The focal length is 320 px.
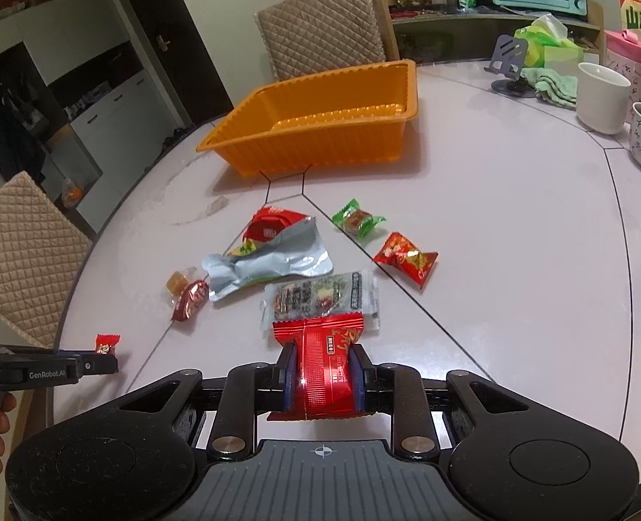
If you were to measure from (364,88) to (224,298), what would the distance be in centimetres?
37.6

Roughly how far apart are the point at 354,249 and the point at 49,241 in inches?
40.22

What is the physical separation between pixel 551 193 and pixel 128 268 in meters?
0.509

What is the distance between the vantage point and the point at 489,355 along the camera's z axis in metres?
0.187

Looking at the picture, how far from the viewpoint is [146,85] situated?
2.403m

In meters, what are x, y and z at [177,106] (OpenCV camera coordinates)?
(-1.459, -1.586, 2.791)

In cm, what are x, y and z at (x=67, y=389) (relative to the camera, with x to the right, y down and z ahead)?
(-30.7, 15.0, 27.5)

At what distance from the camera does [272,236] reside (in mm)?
308

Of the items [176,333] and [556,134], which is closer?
[176,333]

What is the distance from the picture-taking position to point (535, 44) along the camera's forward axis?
0.394 metres

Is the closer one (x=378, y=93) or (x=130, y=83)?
(x=378, y=93)

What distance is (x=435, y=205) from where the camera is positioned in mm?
291

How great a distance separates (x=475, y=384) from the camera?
0.079m

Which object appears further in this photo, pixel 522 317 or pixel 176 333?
pixel 176 333

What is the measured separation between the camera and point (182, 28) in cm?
223.9

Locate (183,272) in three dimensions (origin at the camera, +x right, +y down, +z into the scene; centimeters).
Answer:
(-15.0, 1.2, 33.2)

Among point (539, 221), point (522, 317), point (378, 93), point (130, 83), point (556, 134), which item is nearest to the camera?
point (522, 317)

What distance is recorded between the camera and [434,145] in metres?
0.356

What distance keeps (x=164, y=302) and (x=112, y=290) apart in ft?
0.391

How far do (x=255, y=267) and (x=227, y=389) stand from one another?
0.199 meters

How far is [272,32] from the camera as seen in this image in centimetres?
97.5

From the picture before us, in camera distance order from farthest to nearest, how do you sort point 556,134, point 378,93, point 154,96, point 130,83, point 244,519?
point 154,96 → point 130,83 → point 378,93 → point 556,134 → point 244,519

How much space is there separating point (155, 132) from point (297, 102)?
271.9 cm
